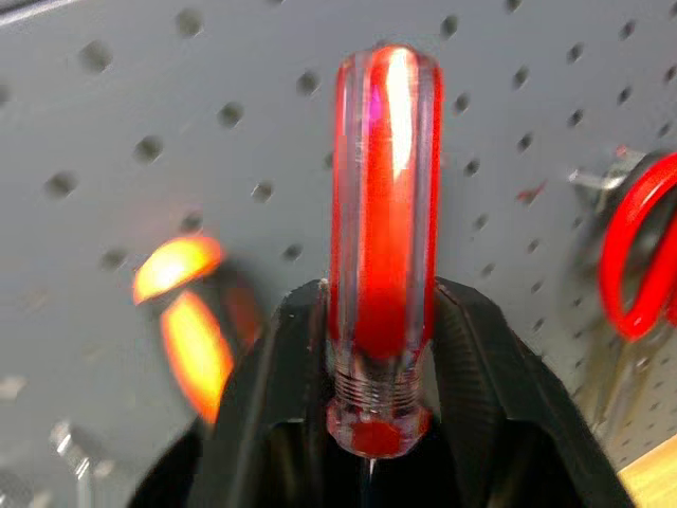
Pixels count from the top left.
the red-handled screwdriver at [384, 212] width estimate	22 millimeters
